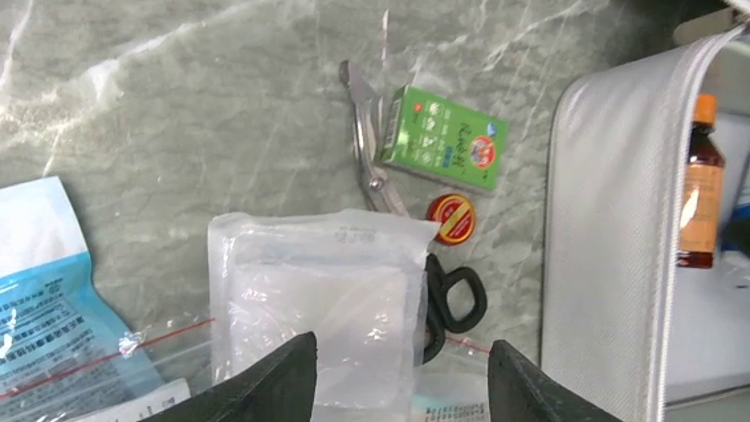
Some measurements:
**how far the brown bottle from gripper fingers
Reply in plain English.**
Something like 228 millimeters.

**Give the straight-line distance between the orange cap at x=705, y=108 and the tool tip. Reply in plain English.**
I'd put it at 250 millimeters.

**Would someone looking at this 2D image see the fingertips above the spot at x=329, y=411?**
Yes.

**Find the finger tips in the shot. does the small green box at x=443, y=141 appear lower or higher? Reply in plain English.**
In the shot, the small green box at x=443, y=141 appears higher than the finger tips.

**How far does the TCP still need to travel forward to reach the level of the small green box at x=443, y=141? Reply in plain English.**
Roughly 126 millimeters ahead of the tips.

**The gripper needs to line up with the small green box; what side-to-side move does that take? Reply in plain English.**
It's 14 millimeters to the right.

